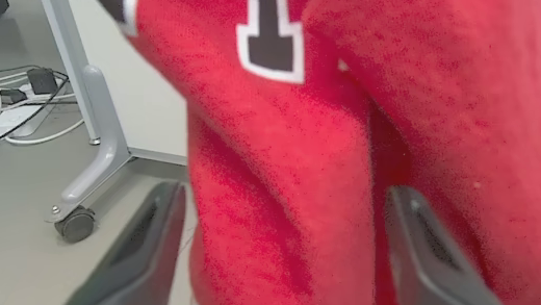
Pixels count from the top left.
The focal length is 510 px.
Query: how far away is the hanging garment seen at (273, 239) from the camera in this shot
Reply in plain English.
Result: The hanging garment seen at (273, 239) appears at a camera distance of 0.087 metres.
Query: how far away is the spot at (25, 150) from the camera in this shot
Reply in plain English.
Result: The spot at (25, 150) appears at a camera distance of 1.132 metres.
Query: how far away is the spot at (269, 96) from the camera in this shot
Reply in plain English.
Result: The spot at (269, 96) appears at a camera distance of 0.083 metres.
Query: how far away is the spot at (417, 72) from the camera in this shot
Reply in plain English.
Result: The spot at (417, 72) appears at a camera distance of 0.082 metres.
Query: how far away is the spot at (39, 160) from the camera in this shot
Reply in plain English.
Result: The spot at (39, 160) appears at a camera distance of 1.091 metres.
